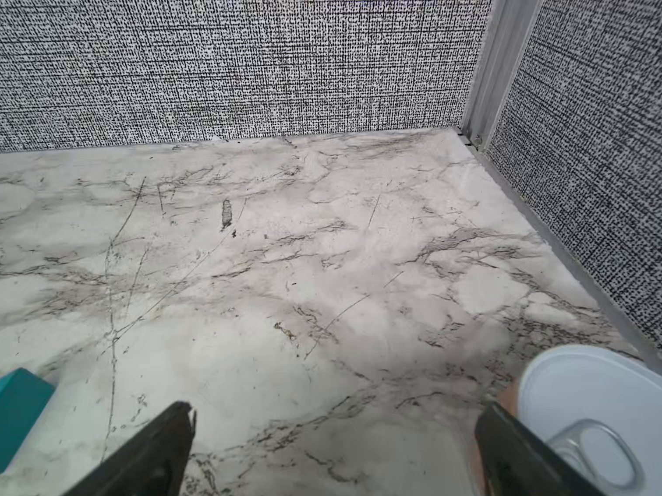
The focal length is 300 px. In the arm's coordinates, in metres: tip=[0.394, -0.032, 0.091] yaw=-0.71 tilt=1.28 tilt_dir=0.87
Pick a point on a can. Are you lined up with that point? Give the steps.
Can: pixel (636, 399)
Going straight down, the gripper lands at: (339, 484)
Error right in the image: about 0.112 m
Error up in the image: about 0.013 m
Image right, in the arm's axes = (cos(yaw), sin(yaw)) = (cos(-0.71), sin(-0.71)) = (0.758, -0.652)
Image up, in the arm's axes = (-sin(yaw), cos(yaw)) = (0.652, 0.758)
Move = error right * image right + error up * image up = 0.112 * (0.758, -0.652) + 0.013 * (0.652, 0.758) = (0.093, -0.063) m
New position = tip + move = (0.394, -0.032) + (0.093, -0.063) = (0.487, -0.095) m
Distance to move = sqrt(0.093^2 + (-0.063)^2) = 0.112 m
Lined up (within 0.02 m)? 0.112 >= 0.02, so no
